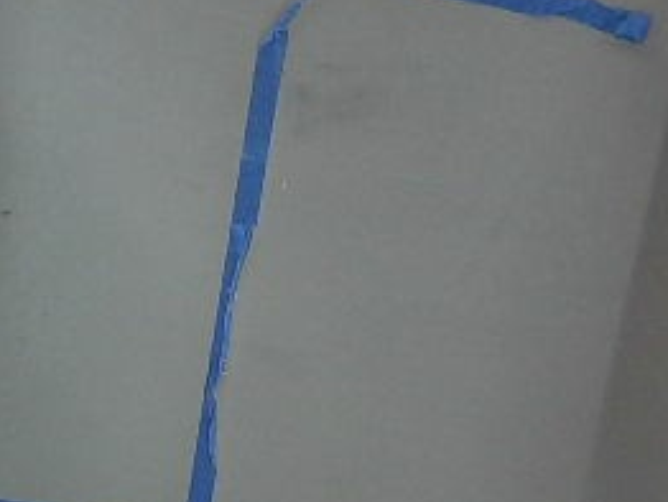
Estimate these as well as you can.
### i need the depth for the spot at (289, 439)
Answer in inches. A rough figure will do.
Roughly 19 inches from the viewpoint.

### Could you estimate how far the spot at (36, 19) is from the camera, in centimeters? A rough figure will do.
Roughly 43 centimeters.

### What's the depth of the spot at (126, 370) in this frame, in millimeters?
I'd say 471 millimeters.

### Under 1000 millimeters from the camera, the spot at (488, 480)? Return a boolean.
true

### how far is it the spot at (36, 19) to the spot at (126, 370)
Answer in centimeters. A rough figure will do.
Roughly 14 centimeters in a straight line.

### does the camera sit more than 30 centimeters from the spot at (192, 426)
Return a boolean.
true

